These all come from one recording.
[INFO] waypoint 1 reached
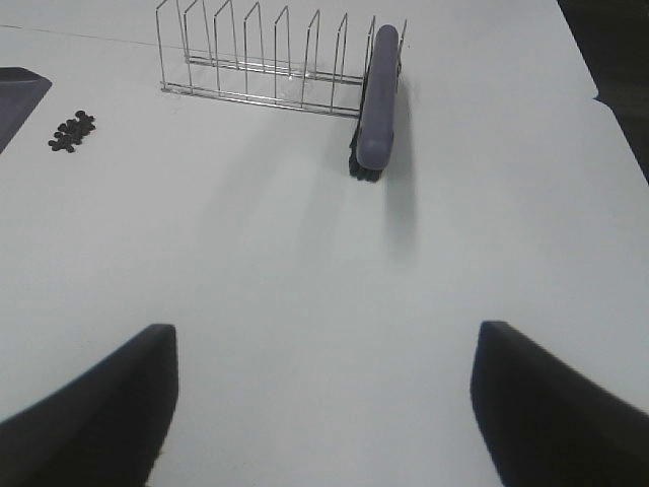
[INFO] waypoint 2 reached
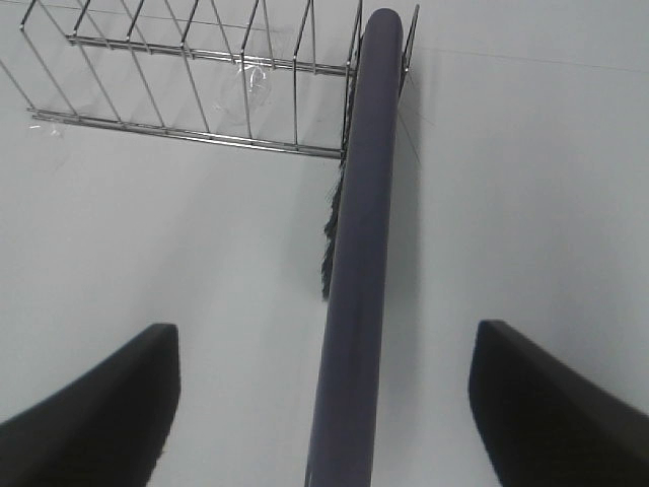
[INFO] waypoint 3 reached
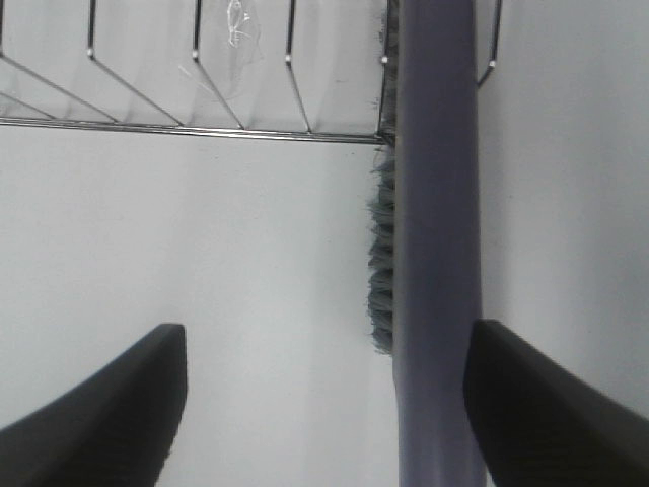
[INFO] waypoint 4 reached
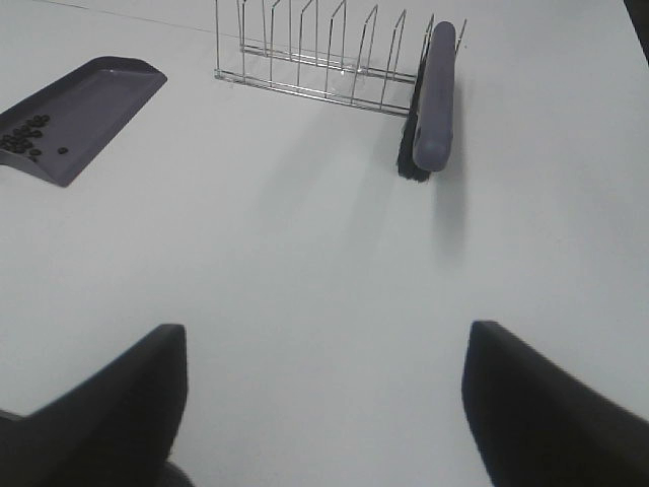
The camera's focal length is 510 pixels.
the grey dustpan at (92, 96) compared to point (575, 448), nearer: point (575, 448)
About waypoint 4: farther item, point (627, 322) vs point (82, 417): point (627, 322)
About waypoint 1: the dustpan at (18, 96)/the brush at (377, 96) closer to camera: the brush
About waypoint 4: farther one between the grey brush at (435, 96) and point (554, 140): point (554, 140)
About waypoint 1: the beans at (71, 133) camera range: 596 mm
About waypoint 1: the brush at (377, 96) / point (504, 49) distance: 461 mm
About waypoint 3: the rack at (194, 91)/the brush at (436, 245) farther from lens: the rack
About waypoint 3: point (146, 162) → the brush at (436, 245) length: 203 mm
